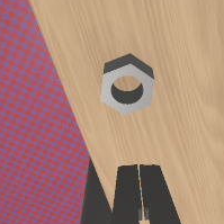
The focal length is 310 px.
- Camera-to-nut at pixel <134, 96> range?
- 24.9 centimeters
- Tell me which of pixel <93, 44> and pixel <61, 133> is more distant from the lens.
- pixel <61, 133>
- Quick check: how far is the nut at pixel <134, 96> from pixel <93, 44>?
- 5.2 centimeters
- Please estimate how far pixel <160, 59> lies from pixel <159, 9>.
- 4.0 centimeters
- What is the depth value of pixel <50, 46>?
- 24.0 centimeters
